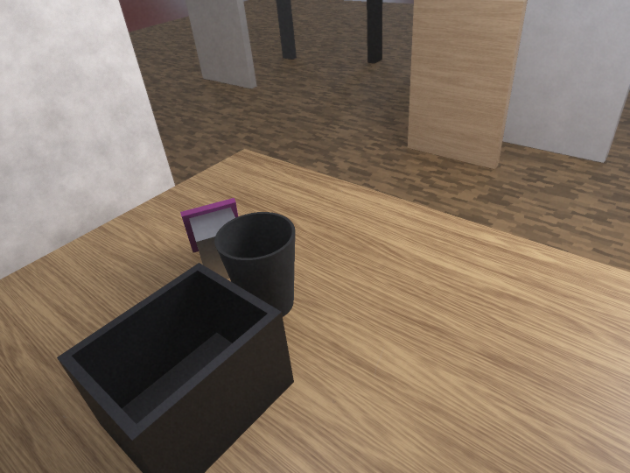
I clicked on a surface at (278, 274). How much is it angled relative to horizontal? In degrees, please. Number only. 83
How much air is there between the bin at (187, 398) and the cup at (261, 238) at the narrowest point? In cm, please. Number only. 1.8
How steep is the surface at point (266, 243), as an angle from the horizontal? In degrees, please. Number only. 83
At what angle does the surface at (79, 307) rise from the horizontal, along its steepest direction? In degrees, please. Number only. 0
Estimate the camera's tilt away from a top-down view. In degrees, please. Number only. 54
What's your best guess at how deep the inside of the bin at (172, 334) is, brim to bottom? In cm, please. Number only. 8.2
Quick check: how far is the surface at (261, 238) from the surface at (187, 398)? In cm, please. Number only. 20.7
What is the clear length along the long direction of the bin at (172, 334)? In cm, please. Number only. 11.8
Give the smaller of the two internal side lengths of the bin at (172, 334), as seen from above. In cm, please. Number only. 9.0
